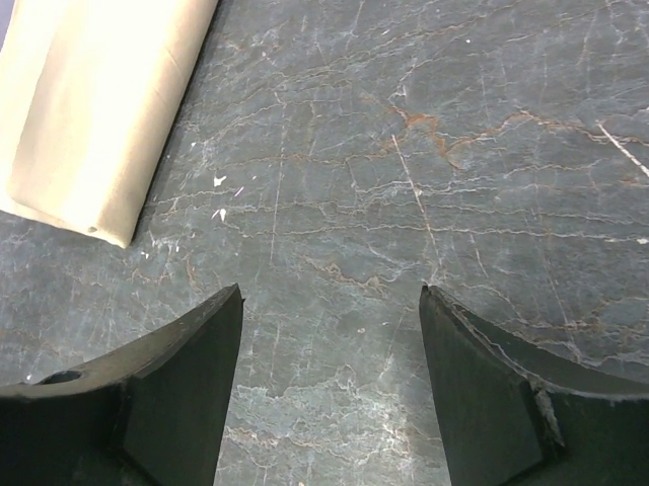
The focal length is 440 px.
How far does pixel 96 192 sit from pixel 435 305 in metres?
0.27

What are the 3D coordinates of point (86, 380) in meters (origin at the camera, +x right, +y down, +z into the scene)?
(-0.038, 0.022, 0.071)

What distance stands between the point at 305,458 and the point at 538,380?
0.15 metres

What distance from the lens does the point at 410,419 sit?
0.579 ft

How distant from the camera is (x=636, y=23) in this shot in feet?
0.56

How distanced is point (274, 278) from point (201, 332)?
0.13 meters

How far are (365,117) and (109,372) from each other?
0.616 feet

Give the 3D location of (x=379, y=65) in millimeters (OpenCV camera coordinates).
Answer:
(30, -96, 236)

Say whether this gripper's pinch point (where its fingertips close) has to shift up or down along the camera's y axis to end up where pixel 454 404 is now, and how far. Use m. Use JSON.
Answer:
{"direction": "down", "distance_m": 0.022}

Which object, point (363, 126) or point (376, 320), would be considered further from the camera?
point (363, 126)

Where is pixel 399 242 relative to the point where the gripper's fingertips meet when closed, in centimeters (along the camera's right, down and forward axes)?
(3.2, -1.7, 5.2)

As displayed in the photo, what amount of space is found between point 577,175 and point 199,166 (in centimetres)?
22.7

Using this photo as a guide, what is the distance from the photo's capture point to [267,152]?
0.873 feet

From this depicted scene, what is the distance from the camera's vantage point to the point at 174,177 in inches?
12.22

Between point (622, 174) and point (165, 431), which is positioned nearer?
point (165, 431)

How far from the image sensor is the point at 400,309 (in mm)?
192

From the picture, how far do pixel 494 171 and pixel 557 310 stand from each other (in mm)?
63

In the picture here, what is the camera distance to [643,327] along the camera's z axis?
14.3 centimetres

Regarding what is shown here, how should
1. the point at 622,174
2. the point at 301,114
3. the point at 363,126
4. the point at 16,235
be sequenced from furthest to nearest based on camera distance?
the point at 16,235 > the point at 301,114 > the point at 363,126 > the point at 622,174

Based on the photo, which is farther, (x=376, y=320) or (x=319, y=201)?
(x=319, y=201)

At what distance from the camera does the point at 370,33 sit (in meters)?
0.25

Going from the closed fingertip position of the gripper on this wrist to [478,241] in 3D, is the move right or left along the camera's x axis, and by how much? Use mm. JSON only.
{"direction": "right", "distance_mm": 62}

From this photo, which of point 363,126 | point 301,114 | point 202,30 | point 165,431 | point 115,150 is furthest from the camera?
point 202,30

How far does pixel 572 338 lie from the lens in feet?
0.50

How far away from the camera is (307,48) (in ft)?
0.89

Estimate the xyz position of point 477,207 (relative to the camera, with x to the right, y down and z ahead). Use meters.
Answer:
(0.065, -0.015, 0.186)

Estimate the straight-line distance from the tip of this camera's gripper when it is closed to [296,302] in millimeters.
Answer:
77
